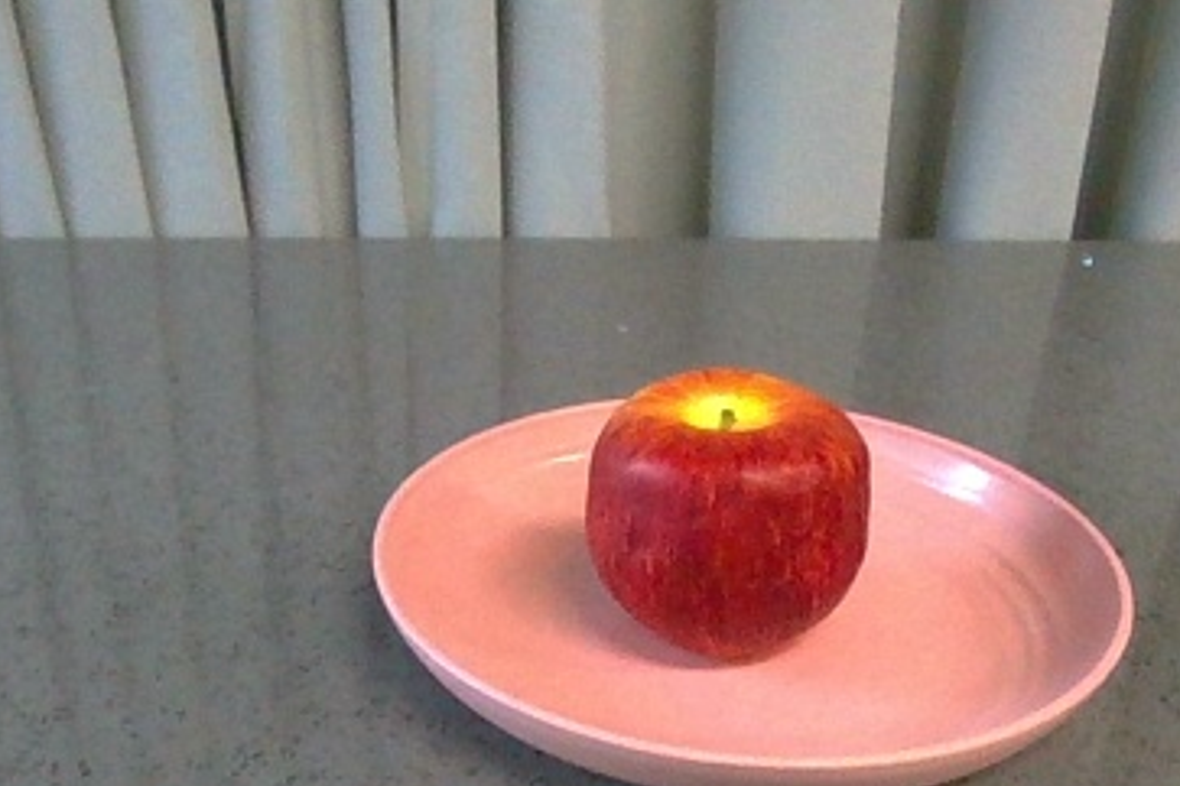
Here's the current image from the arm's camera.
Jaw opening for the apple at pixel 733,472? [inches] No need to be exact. Close to 3in.
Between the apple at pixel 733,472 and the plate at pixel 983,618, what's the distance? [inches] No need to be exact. I get 4in.
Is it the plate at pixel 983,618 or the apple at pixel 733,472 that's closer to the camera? Should be the apple.
